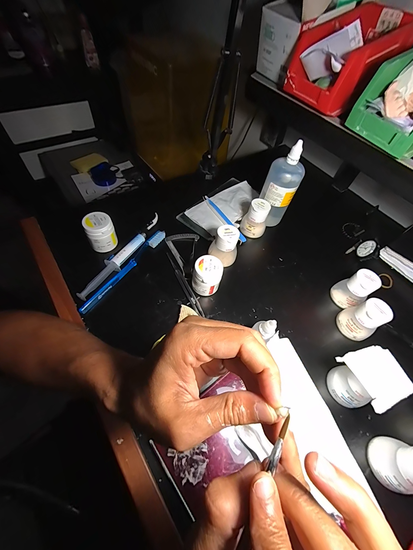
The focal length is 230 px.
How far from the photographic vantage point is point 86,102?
829mm

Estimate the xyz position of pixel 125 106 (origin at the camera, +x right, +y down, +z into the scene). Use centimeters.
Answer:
(-30.1, -62.5, 84.0)

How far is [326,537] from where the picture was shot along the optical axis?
0.325 ft

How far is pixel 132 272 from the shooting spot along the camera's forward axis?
1.223 feet

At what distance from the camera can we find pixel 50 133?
0.852 meters

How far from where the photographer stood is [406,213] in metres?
0.526

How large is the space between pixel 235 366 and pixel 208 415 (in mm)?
46

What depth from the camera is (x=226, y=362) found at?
0.180 metres

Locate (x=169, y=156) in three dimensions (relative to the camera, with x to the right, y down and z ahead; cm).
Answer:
(-11.7, -37.3, 71.0)

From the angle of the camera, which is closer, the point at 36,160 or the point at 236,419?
the point at 236,419

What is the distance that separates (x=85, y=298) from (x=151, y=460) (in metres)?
0.217

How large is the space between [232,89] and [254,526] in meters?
0.504

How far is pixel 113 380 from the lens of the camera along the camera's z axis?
186 millimetres

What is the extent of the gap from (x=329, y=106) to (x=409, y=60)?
0.310 feet

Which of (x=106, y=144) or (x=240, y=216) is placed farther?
(x=106, y=144)

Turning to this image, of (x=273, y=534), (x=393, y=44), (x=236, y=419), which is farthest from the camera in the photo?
(x=393, y=44)

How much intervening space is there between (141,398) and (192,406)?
0.037 metres

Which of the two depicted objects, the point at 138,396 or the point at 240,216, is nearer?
the point at 138,396

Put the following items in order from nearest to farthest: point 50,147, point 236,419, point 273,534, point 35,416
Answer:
point 273,534 < point 236,419 < point 35,416 < point 50,147

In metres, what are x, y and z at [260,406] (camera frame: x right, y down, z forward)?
(0.033, 0.081, 0.139)

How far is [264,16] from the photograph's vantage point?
1.243 ft

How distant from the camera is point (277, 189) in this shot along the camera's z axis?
15.76 inches

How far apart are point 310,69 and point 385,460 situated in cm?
55.3
